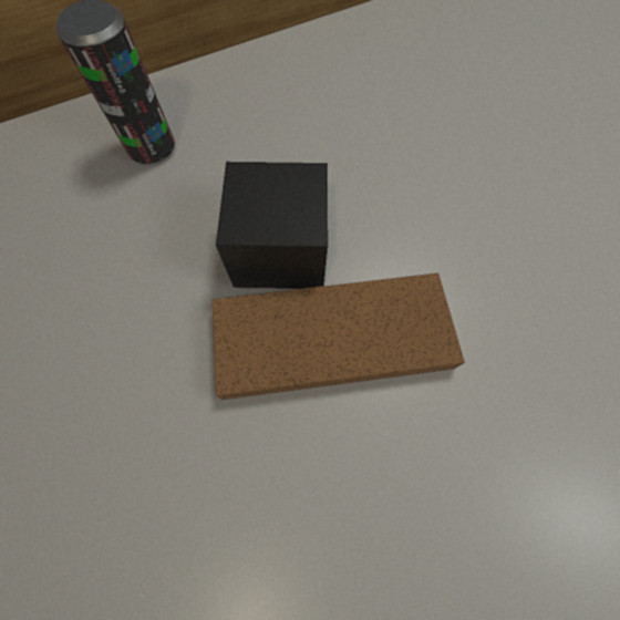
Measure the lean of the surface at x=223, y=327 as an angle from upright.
90°
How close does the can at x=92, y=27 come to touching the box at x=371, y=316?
19cm
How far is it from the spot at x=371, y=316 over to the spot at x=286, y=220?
11cm
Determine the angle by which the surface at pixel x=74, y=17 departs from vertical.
90°
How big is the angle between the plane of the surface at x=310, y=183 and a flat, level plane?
0°
